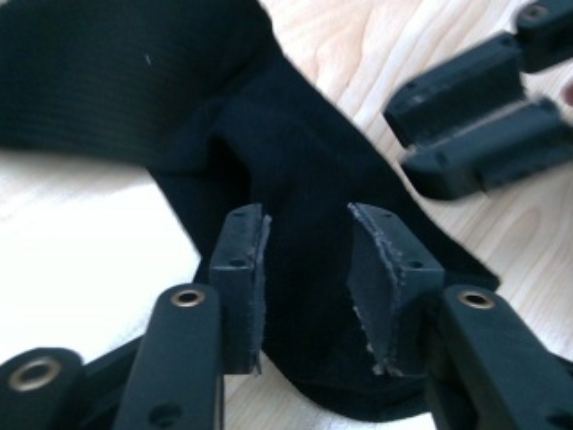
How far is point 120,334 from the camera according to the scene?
126 mm

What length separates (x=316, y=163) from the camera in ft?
0.529

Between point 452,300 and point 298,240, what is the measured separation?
7.3 cm

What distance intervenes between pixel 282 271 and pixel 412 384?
0.166 feet

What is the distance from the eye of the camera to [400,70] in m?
0.210

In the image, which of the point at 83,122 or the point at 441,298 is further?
the point at 83,122

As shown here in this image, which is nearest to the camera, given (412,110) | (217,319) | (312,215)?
(217,319)

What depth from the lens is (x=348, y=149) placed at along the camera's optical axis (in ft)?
0.562

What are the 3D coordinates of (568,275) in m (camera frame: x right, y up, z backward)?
(0.116, -0.025, -0.163)

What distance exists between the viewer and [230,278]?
0.240 feet

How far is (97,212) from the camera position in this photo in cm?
14.5

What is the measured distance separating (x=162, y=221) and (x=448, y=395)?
11.4cm

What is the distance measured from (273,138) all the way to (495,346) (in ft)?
0.398

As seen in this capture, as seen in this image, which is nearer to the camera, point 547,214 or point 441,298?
point 441,298

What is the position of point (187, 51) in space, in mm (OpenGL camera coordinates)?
(-41, 67, -158)

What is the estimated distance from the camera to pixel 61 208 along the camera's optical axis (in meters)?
0.144

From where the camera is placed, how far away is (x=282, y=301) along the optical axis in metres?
0.123

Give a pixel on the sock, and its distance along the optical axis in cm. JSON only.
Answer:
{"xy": [285, 180], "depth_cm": 15.1}
